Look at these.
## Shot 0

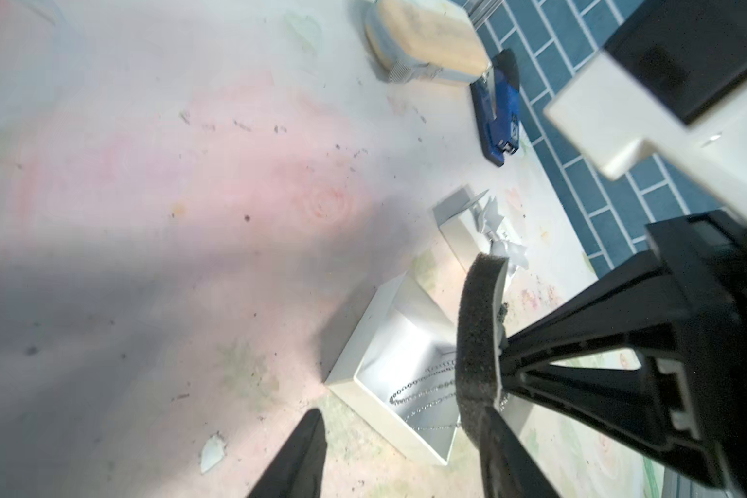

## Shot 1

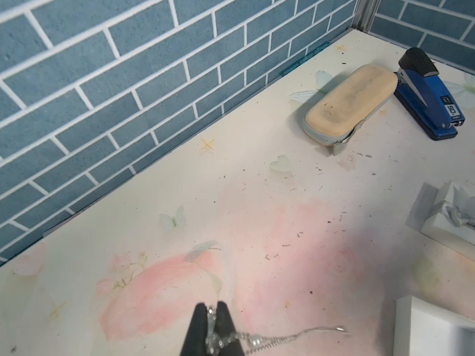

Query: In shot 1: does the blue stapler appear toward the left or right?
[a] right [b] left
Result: a
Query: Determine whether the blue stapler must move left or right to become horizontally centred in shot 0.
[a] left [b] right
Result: a
